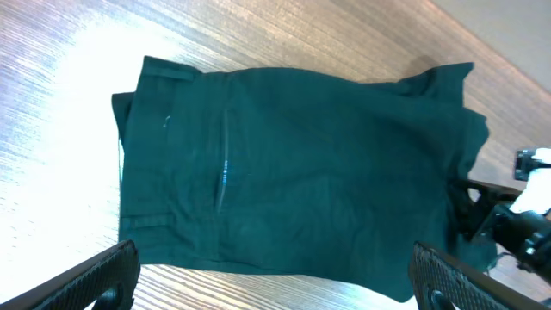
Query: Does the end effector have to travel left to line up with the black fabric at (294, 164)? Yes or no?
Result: no
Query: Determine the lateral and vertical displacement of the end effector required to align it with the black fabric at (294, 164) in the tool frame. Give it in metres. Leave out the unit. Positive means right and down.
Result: [0.023, 0.094]
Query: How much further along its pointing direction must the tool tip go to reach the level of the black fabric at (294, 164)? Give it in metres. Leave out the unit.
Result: 0.244
